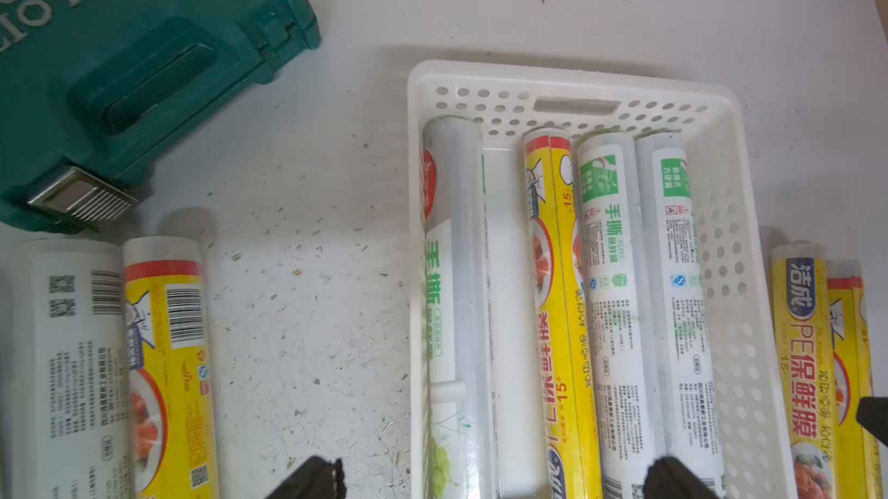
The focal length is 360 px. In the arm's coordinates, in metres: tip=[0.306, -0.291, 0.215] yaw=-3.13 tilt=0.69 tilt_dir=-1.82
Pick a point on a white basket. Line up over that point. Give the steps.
White basket: at (493, 94)
Where the gripper would land: (446, 395)
Gap right in the image ≈ 0.026 m
Gap up in the image ≈ 0.198 m
Image right, in the arm's axes = (cos(yaw), sin(yaw)) = (cos(-3.13), sin(-3.13)) = (-1.000, -0.012)
Image up, in the arm's axes = (-sin(yaw), cos(yaw)) = (0.012, -1.000)
Move = gap right × image right + gap up × image up = 0.026 × (-1.000, -0.012) + 0.198 × (0.012, -1.000) = (-0.024, -0.198) m
New position = tip + move = (0.306, -0.291) + (-0.024, -0.198) = (0.282, -0.489) m
Length of the move = √((-0.024)² + (-0.198)²) = 0.199 m
Already lined up (within 0.02 m)? 0.199 ≥ 0.02, so no
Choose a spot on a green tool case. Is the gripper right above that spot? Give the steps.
Green tool case: at (122, 38)
Where the gripper would land: (446, 395)
Gap right in the image ≈ -0.214 m
Gap up in the image ≈ 0.213 m
Image right, in the arm's axes = (cos(yaw), sin(yaw)) = (cos(-3.13), sin(-3.13)) = (-1.000, -0.012)
Image up, in the arm's axes = (-sin(yaw), cos(yaw)) = (0.012, -1.000)
Move = gap right × image right + gap up × image up = -0.214 × (-1.000, -0.012) + 0.213 × (0.012, -1.000) = (0.217, -0.210) m
New position = tip + move = (0.306, -0.291) + (0.217, -0.210) = (0.523, -0.501) m
Length of the move = √(0.217² + (-0.210)²) = 0.302 m
Lined up (within 0.02 m)? 0.302 ≥ 0.02, so no
